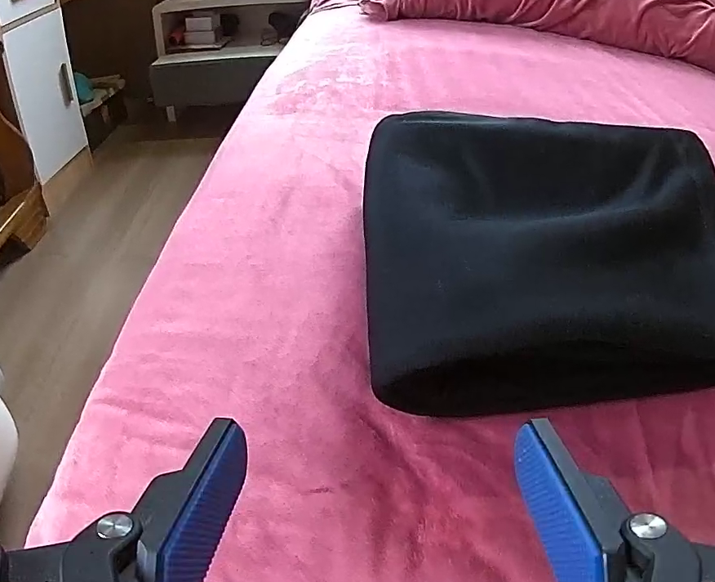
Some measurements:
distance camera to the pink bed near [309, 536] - 8.3 inches.
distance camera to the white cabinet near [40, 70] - 40.8 inches.
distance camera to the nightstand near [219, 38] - 57.8 inches.
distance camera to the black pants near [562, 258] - 10.2 inches.
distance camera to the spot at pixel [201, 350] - 11.5 inches.
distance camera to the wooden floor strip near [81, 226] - 45.4 inches.
